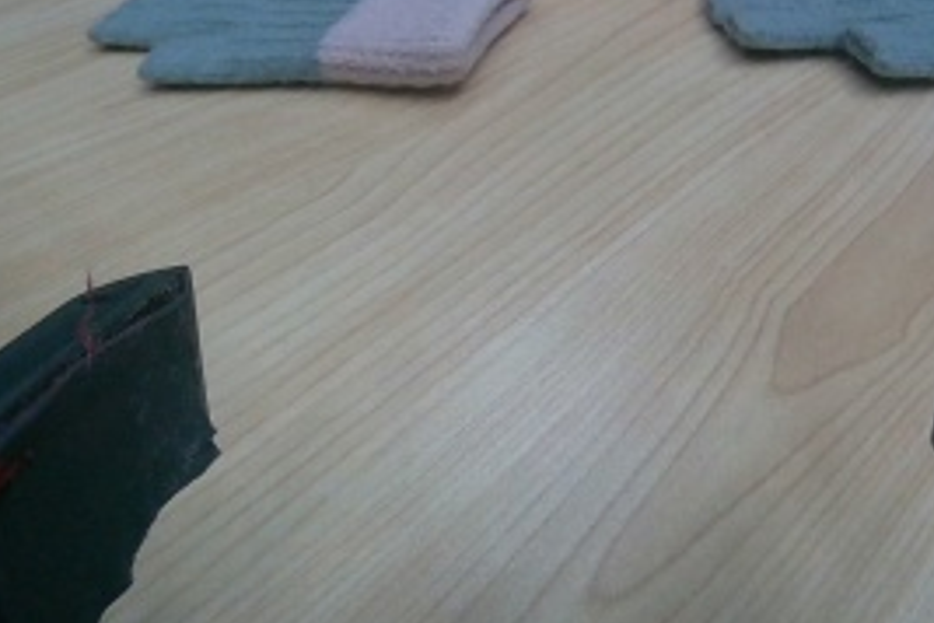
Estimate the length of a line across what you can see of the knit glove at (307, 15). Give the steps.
Real size ≈ 15.8 cm
Edge pixels: (110, 15), (519, 15)
Size in the image = 519 - 110 = 409 px
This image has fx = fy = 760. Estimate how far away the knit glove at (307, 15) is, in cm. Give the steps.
Distance from the camera = focal length · real size / size in the image = 760 · 15.8 / 409 = 29.4 cm
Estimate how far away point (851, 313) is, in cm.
17.0
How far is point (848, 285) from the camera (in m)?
0.177
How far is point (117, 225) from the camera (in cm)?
20.7
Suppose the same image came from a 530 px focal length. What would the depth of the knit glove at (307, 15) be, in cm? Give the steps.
Distance from the camera = focal length · real size / size in the image = 530 · 15.8 / 409 = 20.5 cm
